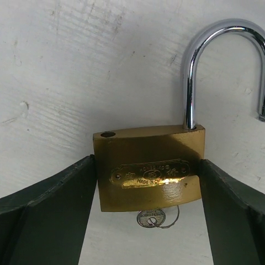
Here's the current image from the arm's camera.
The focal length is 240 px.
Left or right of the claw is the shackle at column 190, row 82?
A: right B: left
A
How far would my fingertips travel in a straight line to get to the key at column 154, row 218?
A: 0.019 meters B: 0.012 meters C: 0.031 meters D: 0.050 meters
D
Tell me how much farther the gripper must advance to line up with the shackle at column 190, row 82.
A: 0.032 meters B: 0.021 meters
A
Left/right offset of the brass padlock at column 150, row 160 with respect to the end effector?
0.002 meters right
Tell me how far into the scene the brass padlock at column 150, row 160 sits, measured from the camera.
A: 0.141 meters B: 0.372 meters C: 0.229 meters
A
